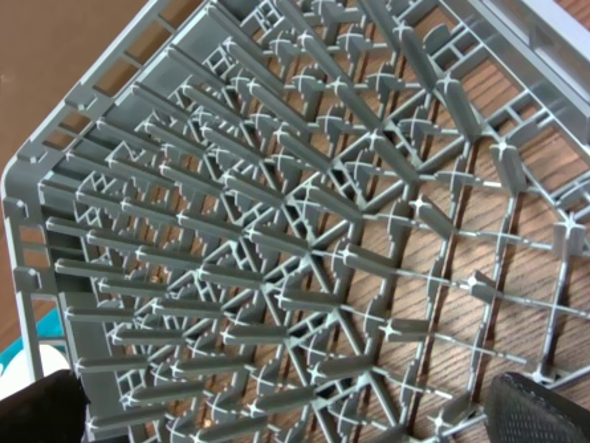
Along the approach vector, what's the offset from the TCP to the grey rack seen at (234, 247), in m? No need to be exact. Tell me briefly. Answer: 0.29 m in the pointing direction.
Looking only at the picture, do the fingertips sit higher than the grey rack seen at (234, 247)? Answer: No.
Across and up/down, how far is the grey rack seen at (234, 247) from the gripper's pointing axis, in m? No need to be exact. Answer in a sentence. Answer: You'd move 0.05 m to the left and 0.11 m down.
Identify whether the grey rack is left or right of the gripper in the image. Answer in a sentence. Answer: I'm going with left.
